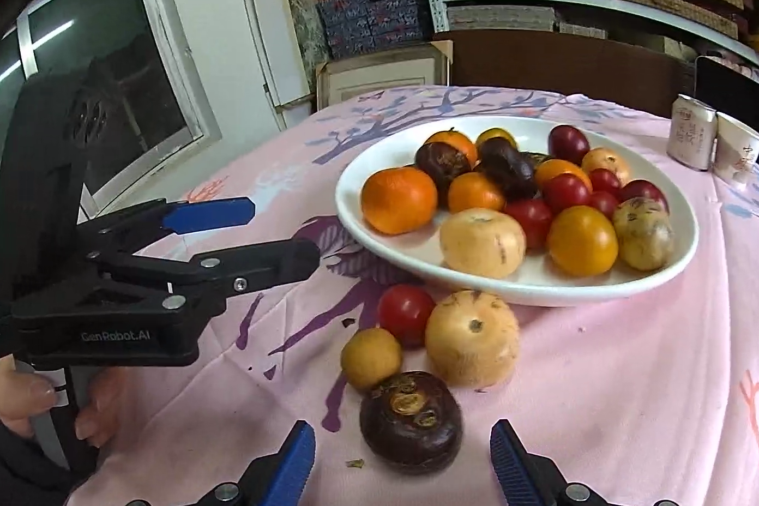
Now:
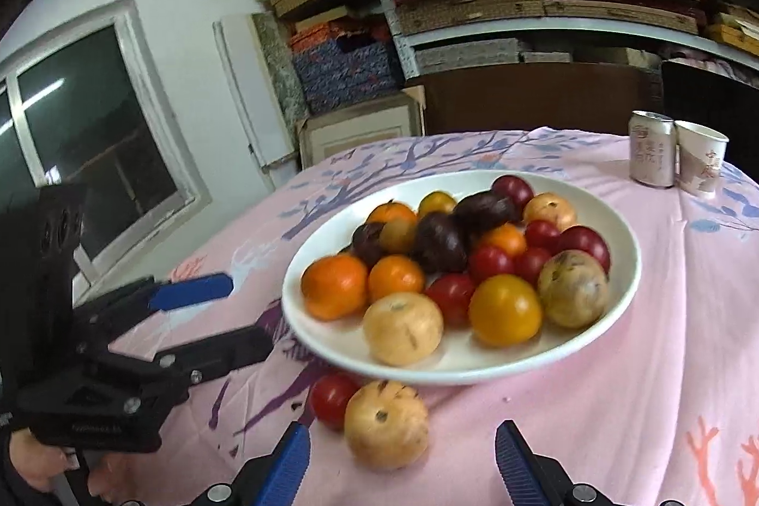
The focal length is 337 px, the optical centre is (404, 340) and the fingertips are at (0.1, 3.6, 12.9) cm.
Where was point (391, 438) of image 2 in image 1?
[488, 348]
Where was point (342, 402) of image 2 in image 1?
[421, 313]
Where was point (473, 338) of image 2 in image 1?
[548, 265]
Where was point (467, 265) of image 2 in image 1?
[538, 196]
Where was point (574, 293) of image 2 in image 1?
[652, 234]
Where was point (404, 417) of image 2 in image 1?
[501, 329]
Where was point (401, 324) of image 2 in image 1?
[492, 235]
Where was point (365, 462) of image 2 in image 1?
[454, 374]
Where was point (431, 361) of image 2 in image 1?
[511, 280]
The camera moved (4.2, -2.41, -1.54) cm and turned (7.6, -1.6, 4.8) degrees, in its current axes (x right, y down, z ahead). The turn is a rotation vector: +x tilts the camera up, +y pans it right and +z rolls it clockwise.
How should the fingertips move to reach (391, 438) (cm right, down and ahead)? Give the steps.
In image 1: (488, 348)
Lens distortion: small
Without the rotation = (488, 348) rotated by (-7.6, 1.6, -4.8) degrees = (501, 386)
Shift in x = 501 - 391 = 110 px
Pixels from centre = 501 - 404 = 97 px
Depth = (focal length × move right - pixels from centre × move ahead) / shift = (337 × 4.2 - 97 × (-1.54)) / 110 = (1415.4 - (-149.38)) / 110 = 1564.78 / 110 = 14.2 cm
Right of the camera = (x - centre x) × depth / focal length = (391 - 404) × 14.2 / 337 = -0.5 cm
Down from the camera = (y - centre y) × depth / focal length = (438 - 340) × 14.2 / 337 = 4.1 cm
Offset = (right, down, depth) - fingertips = (-0.5, 4.1, 14.2) - (0.1, 3.6, 12.9) = (-0.6, 0.5, 1.3) cm
Is that point where the fingertips would close? maybe
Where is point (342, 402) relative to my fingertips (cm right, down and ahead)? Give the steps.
In image 1: (421, 313)
Lens distortion: small
Without the rotation = (421, 313) rotated by (-7.6, 1.6, -4.8) degrees = (430, 356)
Shift in x = 430 - 342 = 88 px
Pixels from centre = 430 - 404 = 26 px
Depth = (focal length × move right - pixels from centre × move ahead) / shift = (337 × 4.2 - 26 × (-1.54)) / 88 = (1415.4 - (-40.04)) / 88 = 1455.44 / 88 = 16.5 cm
Right of the camera = (x - centre x) × depth / focal length = (342 - 404) × 16.5 / 337 = -3.0 cm
Down from the camera = (y - centre y) × depth / focal length = (402 - 340) × 16.5 / 337 = 3.0 cm
Offset = (right, down, depth) - fingertips = (-3.0, 3.0, 16.5) - (0.1, 3.6, 12.9) = (-3.1, -0.6, 3.6) cm
Is that point where the fingertips would close? no
